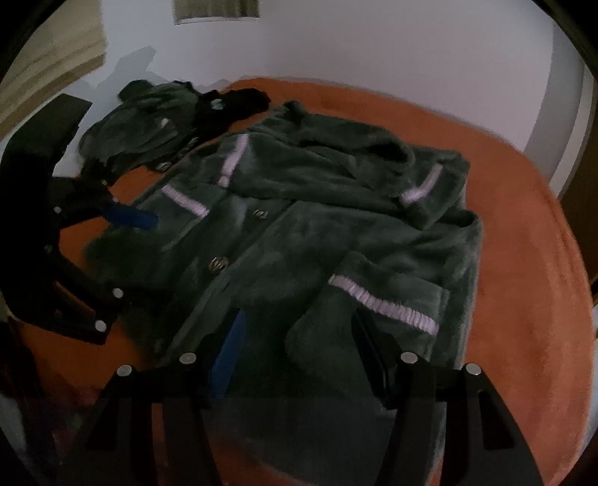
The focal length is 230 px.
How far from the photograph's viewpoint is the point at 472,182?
42.1 cm

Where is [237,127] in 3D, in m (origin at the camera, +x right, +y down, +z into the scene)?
(-0.158, -0.326, 0.534)

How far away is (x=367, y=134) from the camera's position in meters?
0.362

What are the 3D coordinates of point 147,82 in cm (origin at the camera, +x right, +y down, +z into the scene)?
(-53.6, -60.3, 52.2)

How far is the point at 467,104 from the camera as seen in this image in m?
0.704

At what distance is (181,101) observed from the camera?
0.495 m

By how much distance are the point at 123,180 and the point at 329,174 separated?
510mm

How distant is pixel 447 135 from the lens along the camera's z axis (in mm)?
588

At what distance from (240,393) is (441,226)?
344 millimetres

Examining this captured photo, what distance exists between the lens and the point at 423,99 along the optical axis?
79.8cm

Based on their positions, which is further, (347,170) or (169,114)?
(169,114)

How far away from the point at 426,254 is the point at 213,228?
0.930 ft

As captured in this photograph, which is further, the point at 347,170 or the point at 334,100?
the point at 334,100

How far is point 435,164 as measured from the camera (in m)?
0.355

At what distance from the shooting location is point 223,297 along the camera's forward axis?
0.242 metres

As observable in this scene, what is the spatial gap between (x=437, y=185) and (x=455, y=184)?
0.134 ft

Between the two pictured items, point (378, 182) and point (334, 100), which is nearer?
point (378, 182)

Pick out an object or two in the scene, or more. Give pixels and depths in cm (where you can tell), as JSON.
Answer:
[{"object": "white wall", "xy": [336, 40]}, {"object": "jacket", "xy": [318, 232], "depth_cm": 29.1}]
